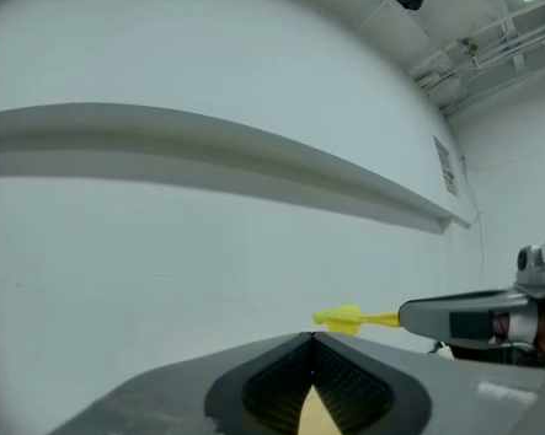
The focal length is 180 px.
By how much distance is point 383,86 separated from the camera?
38.21 inches

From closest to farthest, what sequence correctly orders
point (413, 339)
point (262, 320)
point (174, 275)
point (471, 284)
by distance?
point (174, 275) < point (262, 320) < point (413, 339) < point (471, 284)

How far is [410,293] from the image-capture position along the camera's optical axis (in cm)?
87.2

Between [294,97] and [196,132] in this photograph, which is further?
[294,97]

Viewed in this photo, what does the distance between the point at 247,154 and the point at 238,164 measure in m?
0.05

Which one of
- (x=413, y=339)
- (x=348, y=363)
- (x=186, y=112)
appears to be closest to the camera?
(x=348, y=363)

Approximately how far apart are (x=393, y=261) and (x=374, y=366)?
3.344 ft

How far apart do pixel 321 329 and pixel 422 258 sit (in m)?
0.93

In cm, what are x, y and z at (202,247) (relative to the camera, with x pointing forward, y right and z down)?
(54.3, -20.9, 8.7)

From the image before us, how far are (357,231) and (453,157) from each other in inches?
68.45

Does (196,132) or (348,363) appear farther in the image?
(196,132)

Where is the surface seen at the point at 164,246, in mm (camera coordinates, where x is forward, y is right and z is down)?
(504, -311, 77)

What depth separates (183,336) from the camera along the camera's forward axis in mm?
461

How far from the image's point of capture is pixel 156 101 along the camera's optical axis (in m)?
0.42

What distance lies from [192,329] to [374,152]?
0.94 metres

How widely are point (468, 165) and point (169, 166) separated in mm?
2622

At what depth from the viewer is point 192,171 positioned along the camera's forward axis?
57.9cm

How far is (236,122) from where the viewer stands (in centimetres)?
49.5

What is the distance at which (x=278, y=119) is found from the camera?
1.814 ft

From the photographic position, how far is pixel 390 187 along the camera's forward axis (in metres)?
0.80

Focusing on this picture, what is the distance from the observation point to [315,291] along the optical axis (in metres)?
0.65

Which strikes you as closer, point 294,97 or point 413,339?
point 294,97

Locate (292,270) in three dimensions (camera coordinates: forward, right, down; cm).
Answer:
(63.0, 6.6, 18.8)
